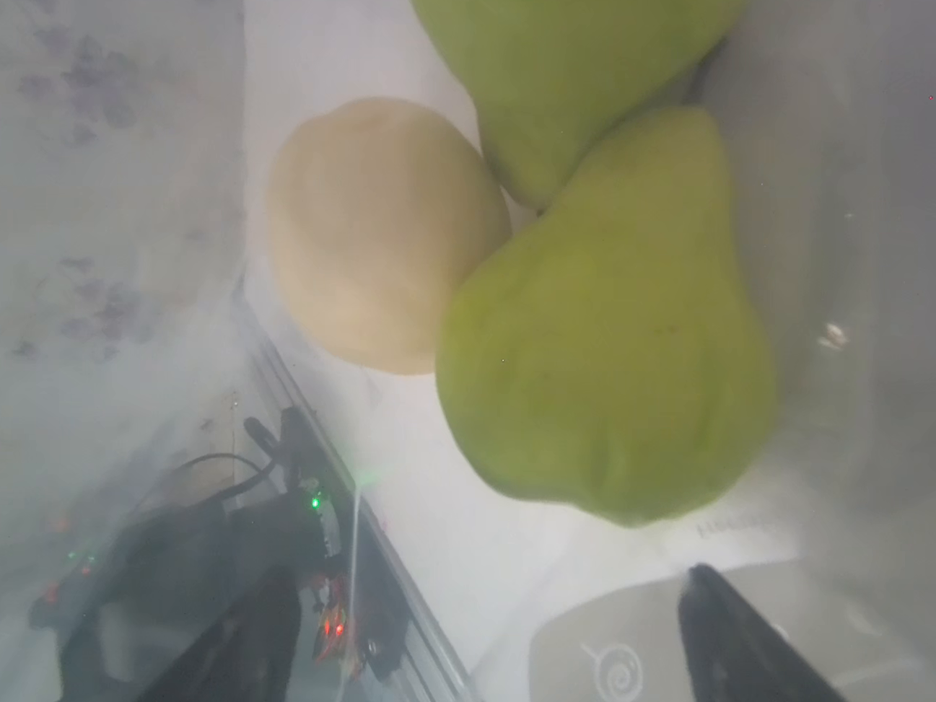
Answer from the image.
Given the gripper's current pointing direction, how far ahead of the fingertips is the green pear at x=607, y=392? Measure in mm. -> 8 mm
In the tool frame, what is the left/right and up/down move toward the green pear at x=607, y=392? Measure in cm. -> Right 2.2 cm, up 3.9 cm
